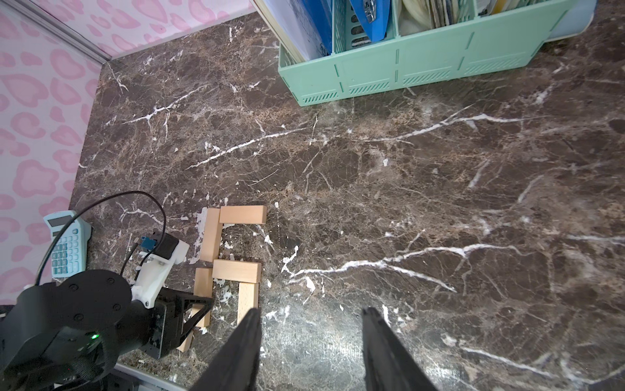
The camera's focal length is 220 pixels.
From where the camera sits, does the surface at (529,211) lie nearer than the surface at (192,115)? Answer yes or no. yes
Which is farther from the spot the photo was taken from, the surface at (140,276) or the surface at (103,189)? the surface at (103,189)
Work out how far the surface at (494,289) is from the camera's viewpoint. approximately 27 cm
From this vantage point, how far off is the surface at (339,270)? approximately 33 cm
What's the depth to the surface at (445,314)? approximately 28 cm
